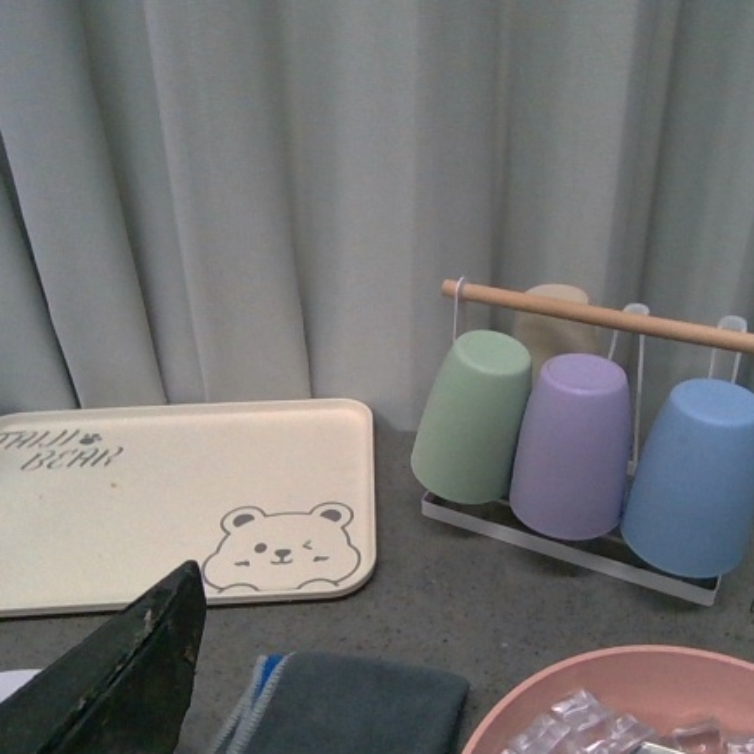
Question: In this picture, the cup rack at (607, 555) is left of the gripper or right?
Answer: Right

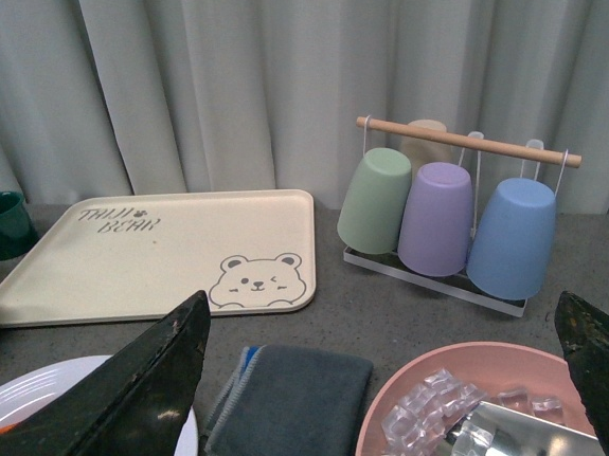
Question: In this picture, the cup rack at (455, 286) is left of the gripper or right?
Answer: Right

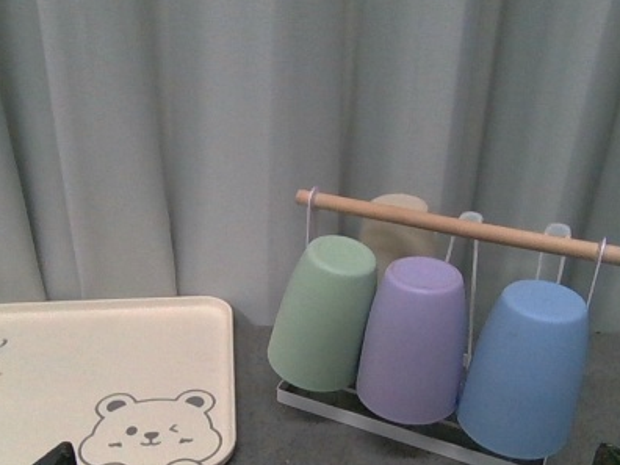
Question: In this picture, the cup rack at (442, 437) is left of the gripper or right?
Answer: Right

